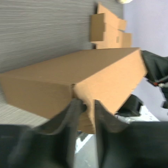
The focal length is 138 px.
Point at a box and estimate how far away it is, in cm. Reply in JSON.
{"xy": [81, 70], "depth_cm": 19.3}
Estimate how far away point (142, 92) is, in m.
0.84
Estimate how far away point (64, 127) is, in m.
0.07
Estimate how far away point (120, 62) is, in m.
0.23
